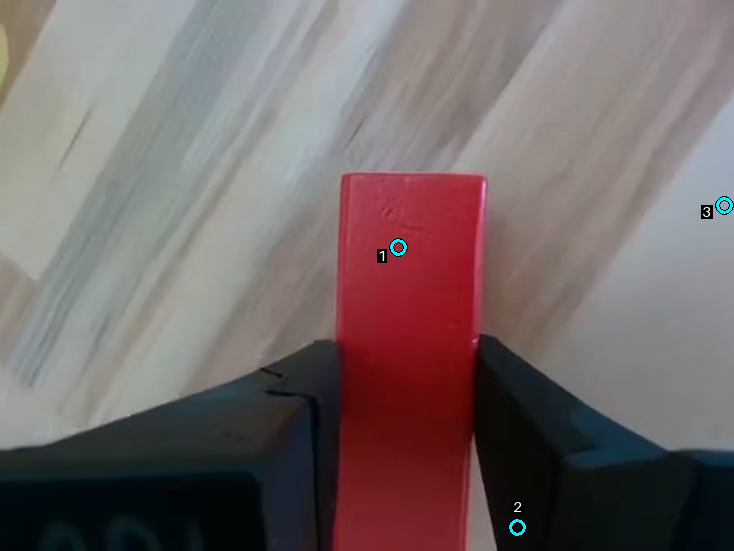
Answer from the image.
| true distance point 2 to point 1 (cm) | 5.2 |
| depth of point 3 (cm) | 11.4 |
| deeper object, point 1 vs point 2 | point 1 |
